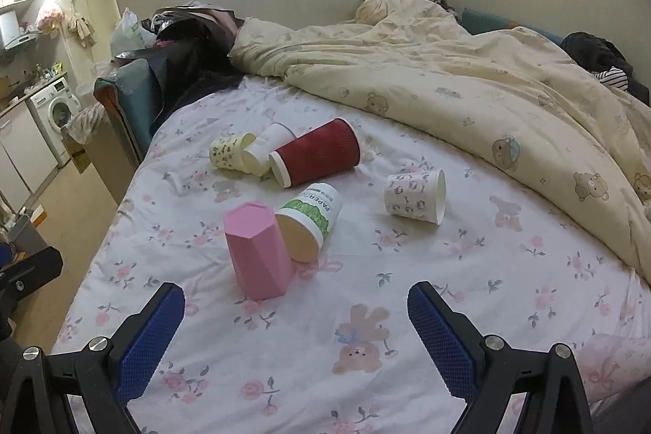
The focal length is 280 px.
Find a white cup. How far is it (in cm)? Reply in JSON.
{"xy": [268, 150], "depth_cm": 44.2}
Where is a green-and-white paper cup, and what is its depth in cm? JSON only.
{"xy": [309, 222], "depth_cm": 30.0}
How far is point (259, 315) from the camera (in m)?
0.279
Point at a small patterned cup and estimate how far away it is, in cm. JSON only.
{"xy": [416, 197], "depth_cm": 31.3}
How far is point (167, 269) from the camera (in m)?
0.335
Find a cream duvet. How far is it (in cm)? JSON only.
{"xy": [466, 86], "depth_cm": 47.8}
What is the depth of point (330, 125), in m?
0.424
